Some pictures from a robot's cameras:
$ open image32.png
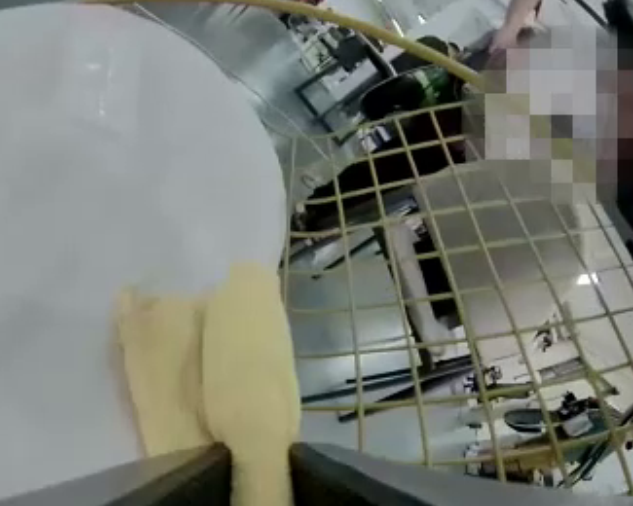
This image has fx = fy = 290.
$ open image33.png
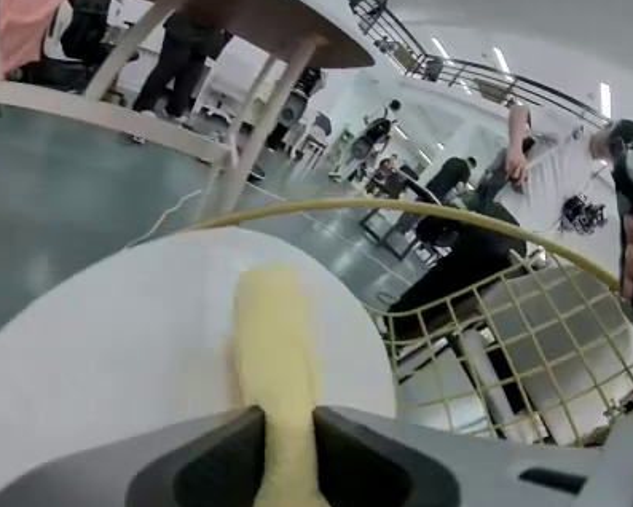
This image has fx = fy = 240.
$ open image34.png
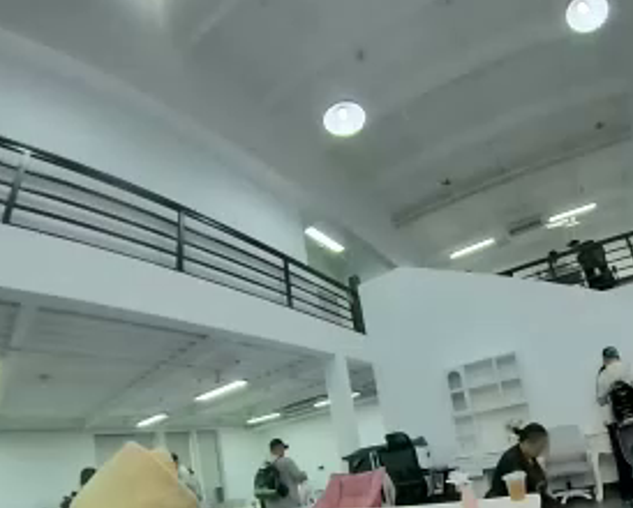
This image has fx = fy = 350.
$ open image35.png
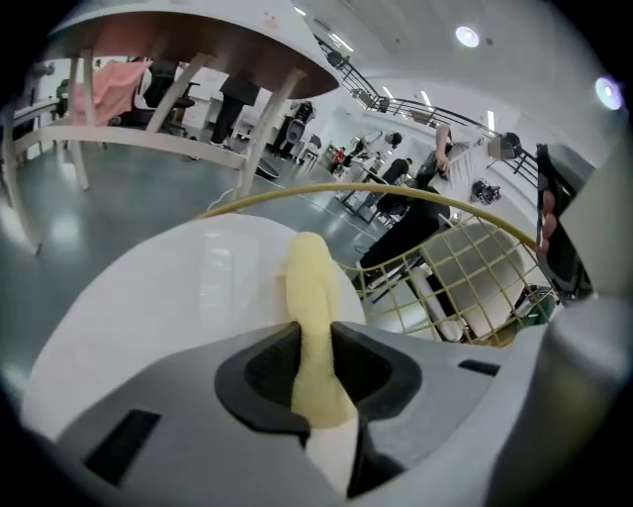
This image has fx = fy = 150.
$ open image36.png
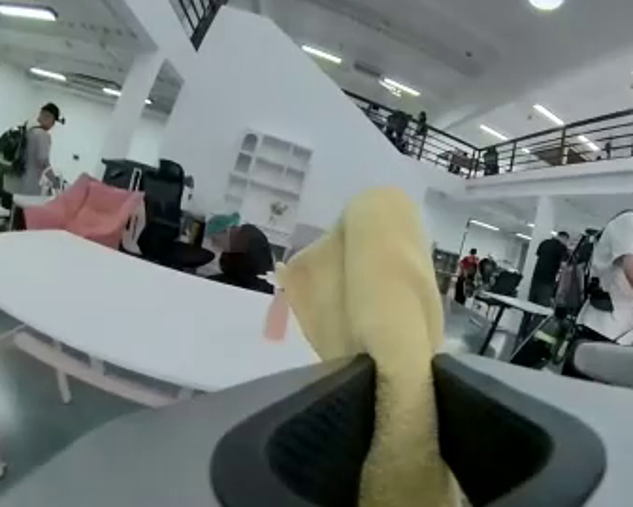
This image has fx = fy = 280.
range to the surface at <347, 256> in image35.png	138.8 cm
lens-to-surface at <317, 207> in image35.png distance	187.6 cm
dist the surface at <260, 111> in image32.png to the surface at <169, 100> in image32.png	166.2 cm
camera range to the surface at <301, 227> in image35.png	129.9 cm
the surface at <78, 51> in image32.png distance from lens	14.2 cm
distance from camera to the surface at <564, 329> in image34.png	355.7 cm
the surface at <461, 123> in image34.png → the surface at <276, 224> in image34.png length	378.5 cm
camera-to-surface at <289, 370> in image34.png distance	502.2 cm
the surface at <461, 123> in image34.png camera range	613.6 cm
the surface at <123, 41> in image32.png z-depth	17.2 cm
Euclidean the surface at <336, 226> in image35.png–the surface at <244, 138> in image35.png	275.5 cm
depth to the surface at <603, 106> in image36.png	394.6 cm
